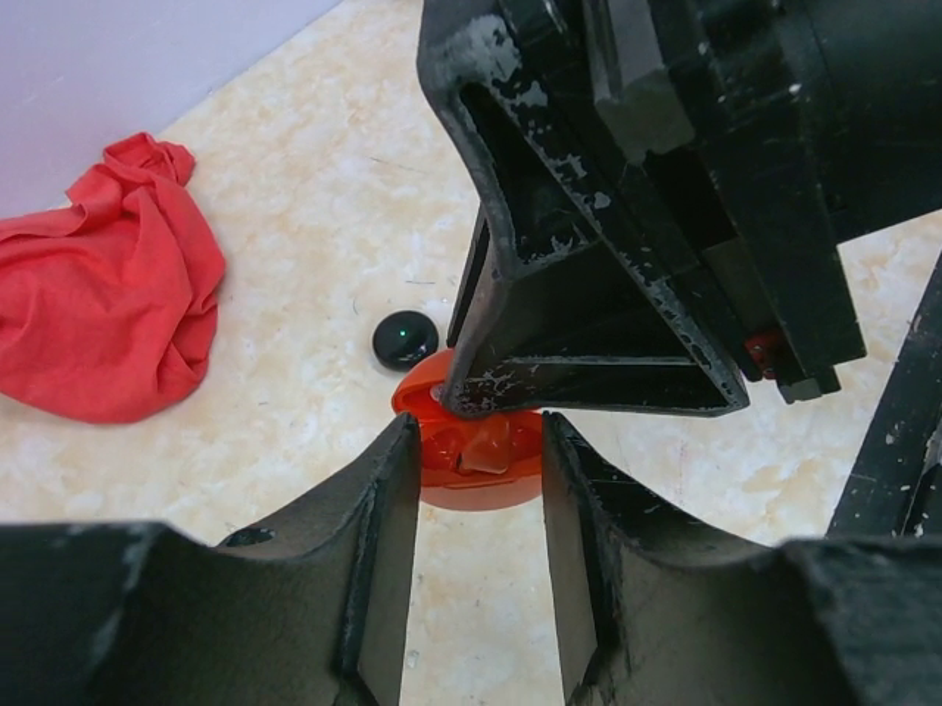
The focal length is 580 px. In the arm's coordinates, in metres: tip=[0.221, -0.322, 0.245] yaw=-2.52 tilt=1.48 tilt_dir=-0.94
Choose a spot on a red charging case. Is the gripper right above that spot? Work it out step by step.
Red charging case: at (486, 474)
Where the gripper would land: (487, 448)
Gap right in the image: about -0.001 m
Gap up in the image: about -0.005 m
Image right, in the arm's axes = (cos(yaw), sin(yaw)) = (cos(-2.52), sin(-2.52)) = (-0.813, -0.582)
Image up, in the arm's axes = (-sin(yaw), cos(yaw)) = (0.582, -0.813)
Move = gap right * image right + gap up * image up = -0.001 * (-0.813, -0.582) + (-0.005) * (0.582, -0.813) = (-0.002, 0.005) m
New position = tip + move = (0.221, -0.322) + (-0.002, 0.005) = (0.219, -0.317) m
Distance to move = sqrt((-0.002)^2 + 0.005^2) = 0.005 m
Lined up (within 0.02 m)? 0.005 < 0.02, so yes
